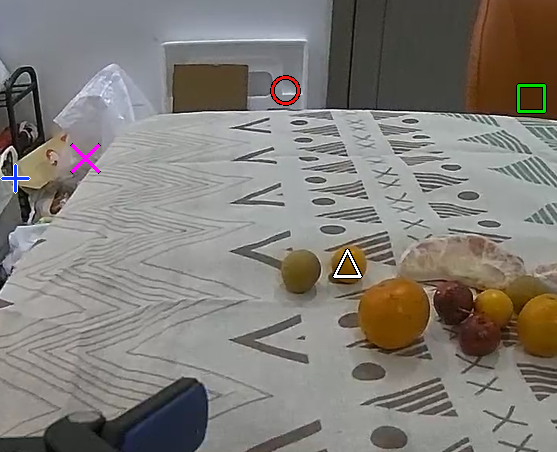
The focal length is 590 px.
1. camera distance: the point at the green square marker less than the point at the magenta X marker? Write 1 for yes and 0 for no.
1
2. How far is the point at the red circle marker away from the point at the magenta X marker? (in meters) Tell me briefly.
Close to 0.67 meters.
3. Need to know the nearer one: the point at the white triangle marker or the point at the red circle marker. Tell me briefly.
Closer: the point at the white triangle marker
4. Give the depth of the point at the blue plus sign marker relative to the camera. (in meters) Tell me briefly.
Approximately 1.65 meters.
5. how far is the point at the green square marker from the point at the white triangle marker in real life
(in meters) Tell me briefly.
Estimated: 0.63 meters.
